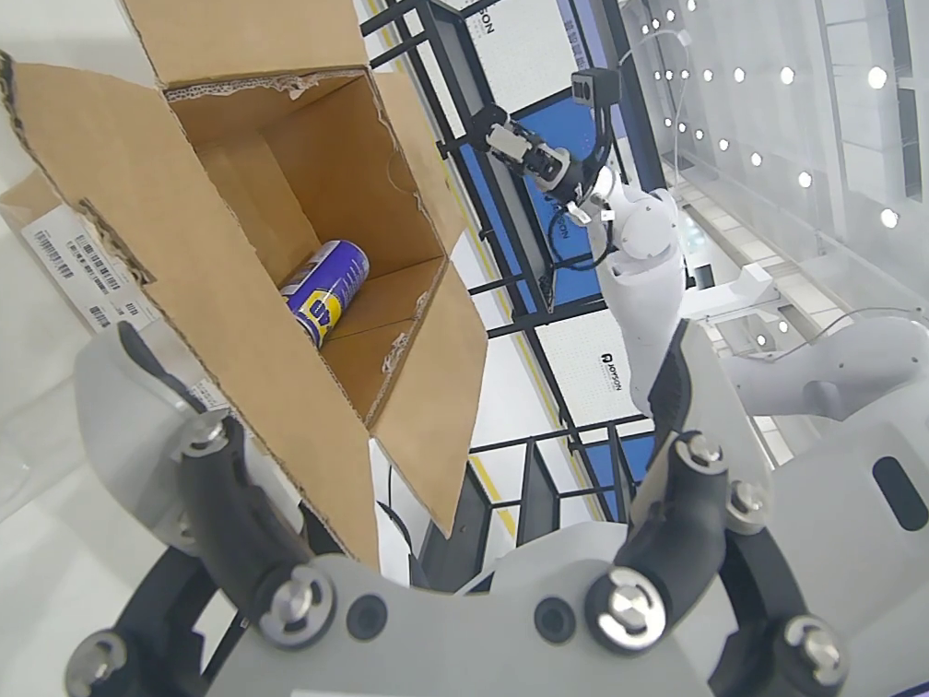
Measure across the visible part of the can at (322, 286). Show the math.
True span ≈ 6.1 cm
Edge pixels: (300, 272), (350, 305)
Apparent span = √((350 − 300)² + (305 − 272)²) = 60 px
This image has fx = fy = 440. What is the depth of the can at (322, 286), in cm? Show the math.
Depth = focal length × true span / apparent span = 440 × 6.1 / 60 = 44.7 cm
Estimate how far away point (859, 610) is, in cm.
30.4
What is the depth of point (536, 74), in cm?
285.1
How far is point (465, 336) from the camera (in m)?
0.516
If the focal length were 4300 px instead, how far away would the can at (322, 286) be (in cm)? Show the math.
Depth = focal length × true span / apparent span = 4300 × 6.1 / 60 = 437.2 cm
